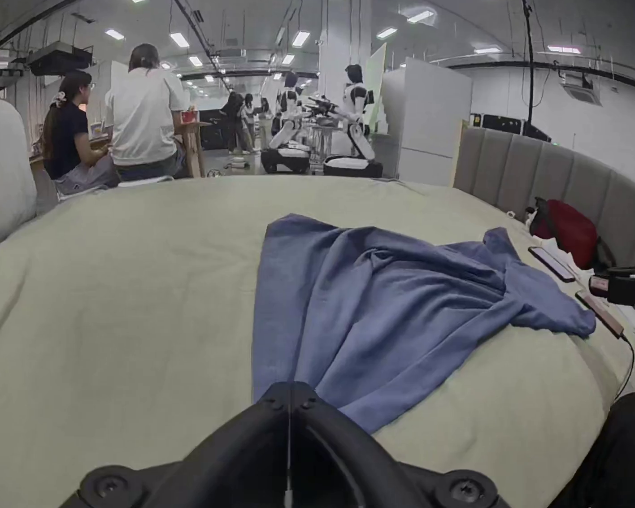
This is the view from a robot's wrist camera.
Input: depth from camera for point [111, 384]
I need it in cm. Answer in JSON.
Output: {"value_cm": 15.8}
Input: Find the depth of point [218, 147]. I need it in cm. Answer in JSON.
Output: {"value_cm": 614.9}
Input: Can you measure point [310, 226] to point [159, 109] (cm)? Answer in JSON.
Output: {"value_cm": 118.2}
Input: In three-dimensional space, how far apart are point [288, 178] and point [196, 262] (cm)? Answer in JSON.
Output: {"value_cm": 69.5}
